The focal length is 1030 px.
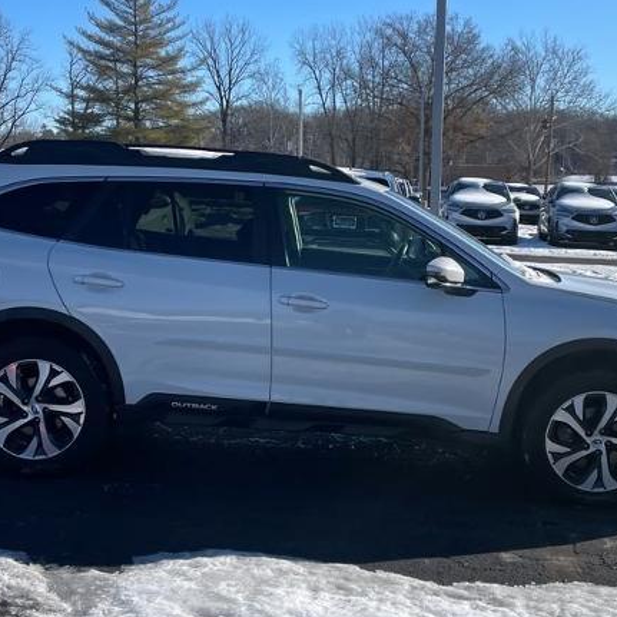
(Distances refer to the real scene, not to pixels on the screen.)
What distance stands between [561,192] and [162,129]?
29021 mm

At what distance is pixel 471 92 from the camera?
67.9 meters

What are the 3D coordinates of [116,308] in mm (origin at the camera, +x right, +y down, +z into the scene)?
(-996, 0, 5334)

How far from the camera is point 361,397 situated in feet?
17.3

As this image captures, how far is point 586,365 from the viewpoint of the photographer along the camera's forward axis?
5275 millimetres

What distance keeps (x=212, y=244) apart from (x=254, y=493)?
1.33 metres

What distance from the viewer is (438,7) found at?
17960 millimetres

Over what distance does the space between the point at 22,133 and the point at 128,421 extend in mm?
60090

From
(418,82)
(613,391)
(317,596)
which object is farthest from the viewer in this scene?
(418,82)

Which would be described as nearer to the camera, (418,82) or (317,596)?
(317,596)

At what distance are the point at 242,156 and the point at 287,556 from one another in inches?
91.7

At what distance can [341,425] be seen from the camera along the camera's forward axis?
5.30m

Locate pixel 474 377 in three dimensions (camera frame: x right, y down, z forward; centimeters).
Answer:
(85, 35, 524)

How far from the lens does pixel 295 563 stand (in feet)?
14.4

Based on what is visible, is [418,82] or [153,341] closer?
[153,341]

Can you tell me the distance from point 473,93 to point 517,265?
64.7 m

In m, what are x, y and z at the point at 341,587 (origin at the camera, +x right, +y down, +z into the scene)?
(0.13, 1.12, 4.14)

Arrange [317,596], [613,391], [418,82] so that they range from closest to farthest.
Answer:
1. [317,596]
2. [613,391]
3. [418,82]

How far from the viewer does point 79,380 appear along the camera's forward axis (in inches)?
211

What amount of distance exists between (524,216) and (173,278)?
3958cm

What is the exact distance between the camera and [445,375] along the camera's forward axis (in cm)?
523

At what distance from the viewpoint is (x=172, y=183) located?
556 cm
